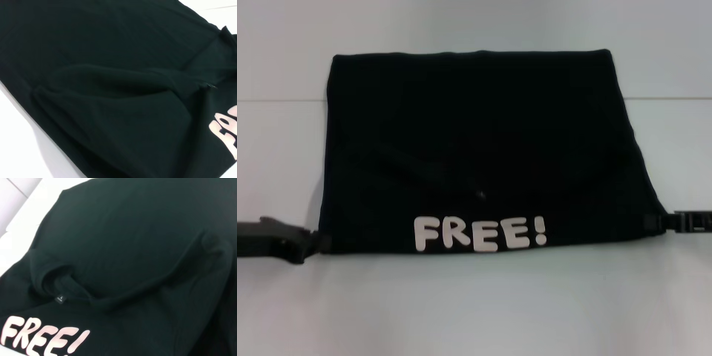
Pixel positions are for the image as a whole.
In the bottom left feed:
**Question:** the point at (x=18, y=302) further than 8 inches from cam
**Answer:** Yes

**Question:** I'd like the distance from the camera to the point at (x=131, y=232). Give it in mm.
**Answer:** 382 millimetres

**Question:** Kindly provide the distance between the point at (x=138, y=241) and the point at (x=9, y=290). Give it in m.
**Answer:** 0.276 metres

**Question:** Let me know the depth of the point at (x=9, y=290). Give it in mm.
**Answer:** 447 millimetres

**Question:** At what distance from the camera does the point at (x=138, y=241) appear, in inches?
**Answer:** 14.2 inches

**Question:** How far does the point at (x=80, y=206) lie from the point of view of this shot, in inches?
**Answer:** 20.7 inches

